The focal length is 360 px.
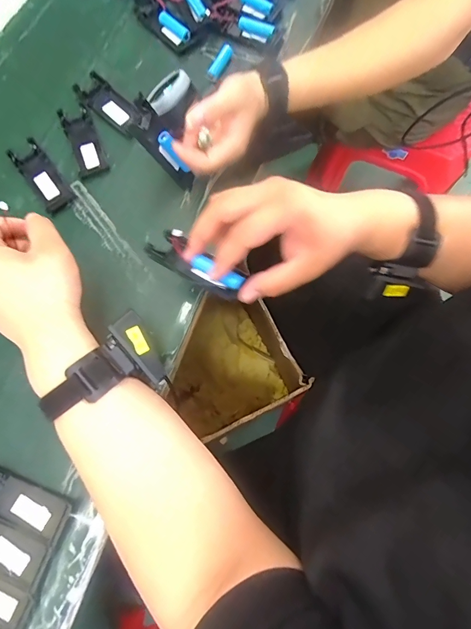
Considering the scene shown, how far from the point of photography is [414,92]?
2.003 ft

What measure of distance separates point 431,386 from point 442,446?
0.05 meters

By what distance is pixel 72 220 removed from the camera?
1.367ft

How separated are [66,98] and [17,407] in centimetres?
38.2

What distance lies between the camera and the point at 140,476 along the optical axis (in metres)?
0.29

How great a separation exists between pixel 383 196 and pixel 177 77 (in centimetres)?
25.3

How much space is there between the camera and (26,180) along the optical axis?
0.43 m

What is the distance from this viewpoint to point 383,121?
67.1 centimetres

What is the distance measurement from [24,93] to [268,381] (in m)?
0.82

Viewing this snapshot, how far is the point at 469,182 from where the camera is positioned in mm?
1330

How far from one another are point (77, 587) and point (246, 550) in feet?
0.54

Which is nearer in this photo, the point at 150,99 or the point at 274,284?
the point at 274,284

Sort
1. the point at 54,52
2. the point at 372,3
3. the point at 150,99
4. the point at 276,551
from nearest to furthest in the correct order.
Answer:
1. the point at 276,551
2. the point at 150,99
3. the point at 54,52
4. the point at 372,3

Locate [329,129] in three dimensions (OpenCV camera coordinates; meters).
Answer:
(0.189, -0.374, 0.725)

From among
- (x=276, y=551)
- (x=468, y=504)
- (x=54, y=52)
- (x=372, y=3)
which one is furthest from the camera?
(x=372, y=3)

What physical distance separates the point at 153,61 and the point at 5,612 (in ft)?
2.06

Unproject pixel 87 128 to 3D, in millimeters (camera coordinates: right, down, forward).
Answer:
(-183, -231, 445)

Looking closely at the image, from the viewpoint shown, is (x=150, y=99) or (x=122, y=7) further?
(x=122, y=7)

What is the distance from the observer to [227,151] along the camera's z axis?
0.35 metres

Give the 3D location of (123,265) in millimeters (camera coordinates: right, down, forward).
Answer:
(-126, -55, 402)

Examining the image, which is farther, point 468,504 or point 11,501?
point 11,501

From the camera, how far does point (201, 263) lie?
0.33 meters

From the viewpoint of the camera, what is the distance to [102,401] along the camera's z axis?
11.47 inches
